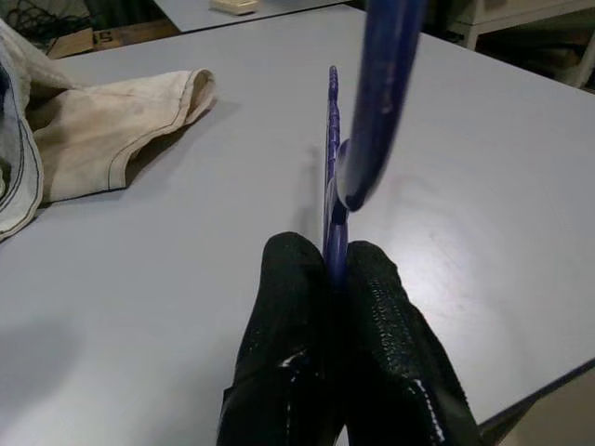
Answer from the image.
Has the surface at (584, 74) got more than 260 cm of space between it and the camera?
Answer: no
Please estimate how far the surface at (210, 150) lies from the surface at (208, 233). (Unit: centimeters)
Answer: Approximately 11.3 cm.
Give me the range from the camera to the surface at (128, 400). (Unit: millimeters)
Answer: 174 mm.
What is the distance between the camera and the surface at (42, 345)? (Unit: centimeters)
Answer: It's about 19.9 cm away.
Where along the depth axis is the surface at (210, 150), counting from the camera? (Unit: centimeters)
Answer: Estimated at 34.3 cm.
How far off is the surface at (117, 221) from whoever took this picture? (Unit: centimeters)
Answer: Estimated at 27.4 cm.
